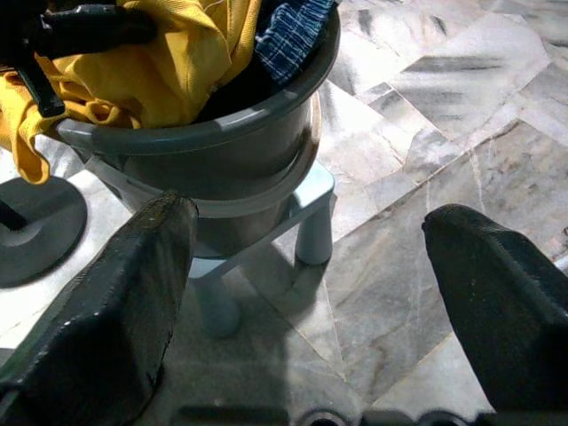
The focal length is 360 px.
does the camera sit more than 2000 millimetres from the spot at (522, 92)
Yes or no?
No.

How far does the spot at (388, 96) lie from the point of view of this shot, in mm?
It's roughly 1004 millimetres from the lens.

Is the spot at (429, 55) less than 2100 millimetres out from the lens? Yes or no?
Yes.

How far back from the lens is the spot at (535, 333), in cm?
It's 6.0 centimetres away.

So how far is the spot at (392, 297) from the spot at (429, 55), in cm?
Around 77.2 centimetres, point to point.

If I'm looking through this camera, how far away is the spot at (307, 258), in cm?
It's 75.0 centimetres away.

